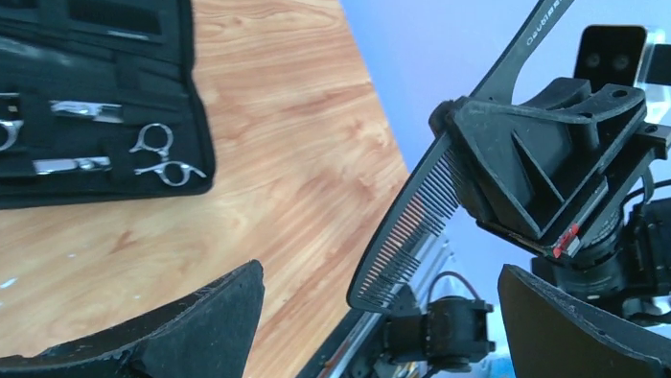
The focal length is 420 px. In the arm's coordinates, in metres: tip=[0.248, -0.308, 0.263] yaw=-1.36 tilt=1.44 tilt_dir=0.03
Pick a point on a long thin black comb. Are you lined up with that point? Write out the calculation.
Long thin black comb: at (426, 202)
Spot straight below the gripper: (76, 341)
Offset right in the image ~ 0.029 m
Offset up in the image ~ 0.041 m
Image right, in the arm's axes = (cos(yaw), sin(yaw)) = (cos(-1.36), sin(-1.36)) = (0.209, -0.978)
Image up, in the arm's axes = (-sin(yaw), cos(yaw)) = (0.978, 0.209)
Move = offset right * image right + offset up * image up = 0.029 * (0.209, -0.978) + 0.041 * (0.978, 0.209) = (0.046, -0.020) m
Goal = tip + move = (0.248, -0.308) + (0.046, -0.020) = (0.294, -0.328) m
Distance to move = sqrt(0.046**2 + (-0.020)**2) = 0.050 m
Lined up (within 0.02 m)? 0.050 >= 0.02, so no
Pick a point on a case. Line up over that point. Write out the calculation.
Case: at (81, 52)
Spot straight below the gripper: (76, 341)
Offset right in the image ~ -0.065 m
Offset up in the image ~ 0.203 m
Image right, in the arm's axes = (cos(yaw), sin(yaw)) = (cos(-1.36), sin(-1.36)) = (0.209, -0.978)
Image up, in the arm's axes = (-sin(yaw), cos(yaw)) = (0.978, 0.209)
Move = offset right * image right + offset up * image up = -0.065 * (0.209, -0.978) + 0.203 * (0.978, 0.209) = (0.185, 0.106) m
Goal = tip + move = (0.248, -0.308) + (0.185, 0.106) = (0.433, -0.202) m
Distance to move = sqrt(0.185**2 + 0.106**2) = 0.213 m
Already lined up (within 0.02 m)? 0.213 >= 0.02, so no
